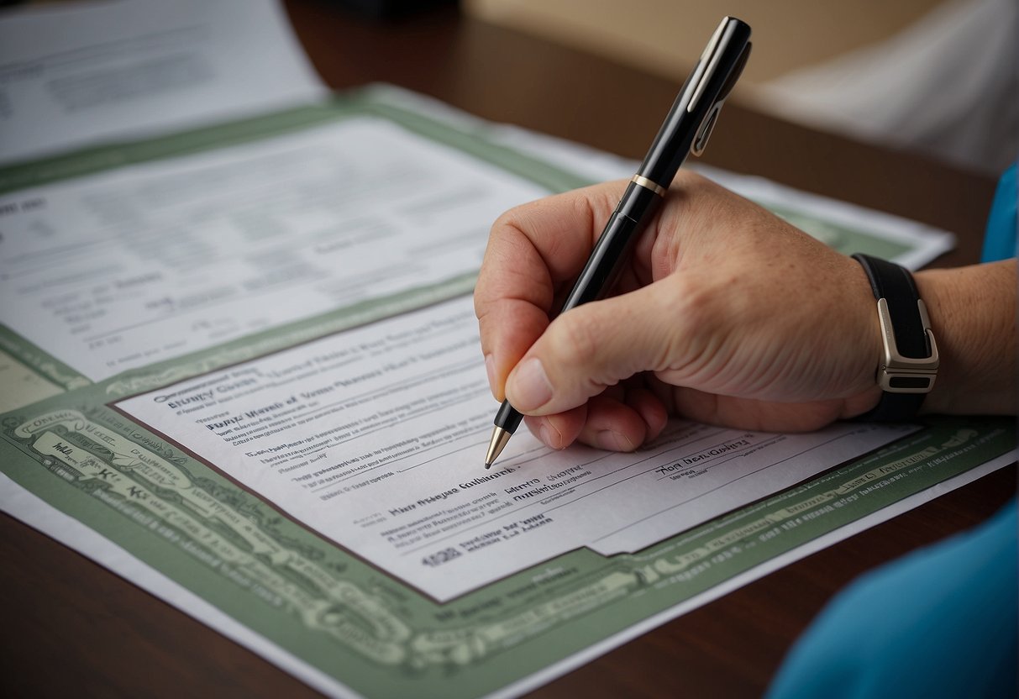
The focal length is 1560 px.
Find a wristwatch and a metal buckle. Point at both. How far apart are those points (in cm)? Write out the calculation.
Wristwatch: pixel (900, 343), depth: about 39.1 cm
Metal buckle: pixel (905, 366), depth: about 38.8 cm
Gap across the image: about 0.6 cm
Depth gap = 39.1 - 38.8 = 0.3 cm
Distance = sqrt(gap across the image^2 + depth gap^2) = sqrt(0.6^2 + 0.3^2) = 0.7 cm
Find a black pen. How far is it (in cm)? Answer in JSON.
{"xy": [653, 180], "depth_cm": 39.9}
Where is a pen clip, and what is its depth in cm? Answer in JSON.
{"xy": [718, 103], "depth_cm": 40.2}
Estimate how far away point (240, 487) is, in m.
0.372
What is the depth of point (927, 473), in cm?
39.0
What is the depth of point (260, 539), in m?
0.355
